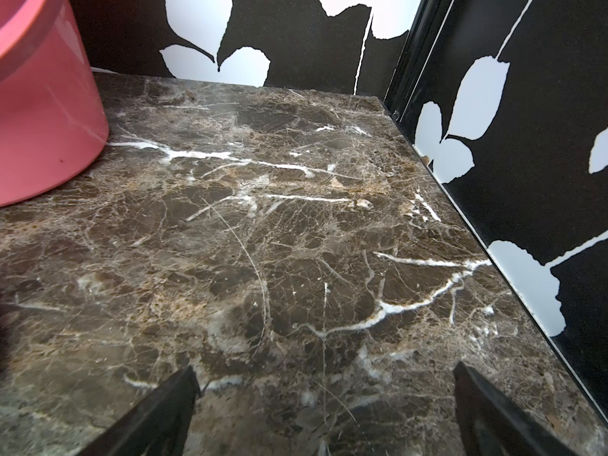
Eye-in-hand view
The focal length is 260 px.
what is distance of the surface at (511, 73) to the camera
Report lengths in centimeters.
27.8 centimeters

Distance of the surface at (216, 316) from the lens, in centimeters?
16.9 centimeters

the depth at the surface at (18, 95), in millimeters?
156 millimeters

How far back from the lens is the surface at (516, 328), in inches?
7.8 inches

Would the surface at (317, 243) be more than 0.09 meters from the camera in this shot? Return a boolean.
true

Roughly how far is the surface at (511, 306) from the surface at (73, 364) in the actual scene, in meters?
0.313 meters

